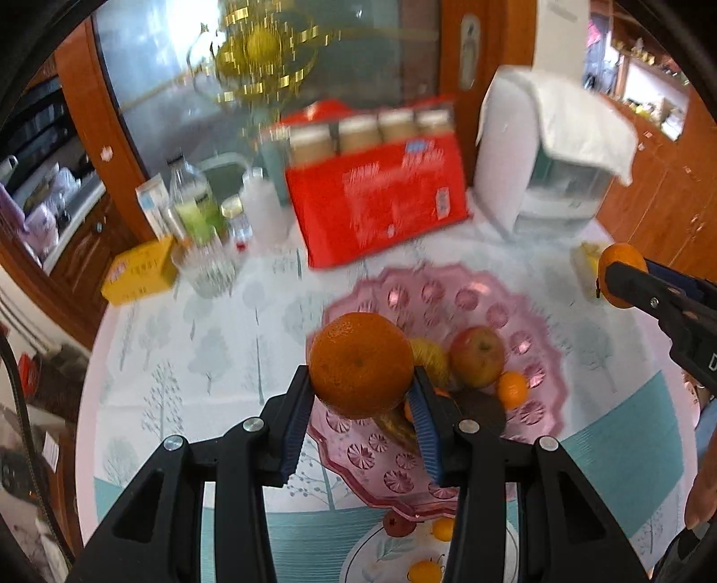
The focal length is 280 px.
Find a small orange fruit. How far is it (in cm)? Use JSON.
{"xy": [359, 357], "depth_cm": 10.4}
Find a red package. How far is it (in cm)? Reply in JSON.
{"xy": [359, 203], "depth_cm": 35.1}
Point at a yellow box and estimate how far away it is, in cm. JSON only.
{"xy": [145, 270], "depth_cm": 39.0}
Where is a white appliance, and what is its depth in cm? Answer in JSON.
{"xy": [529, 193], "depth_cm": 33.2}
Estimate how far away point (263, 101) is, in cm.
36.2
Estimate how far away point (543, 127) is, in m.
0.229
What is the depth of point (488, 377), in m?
0.244
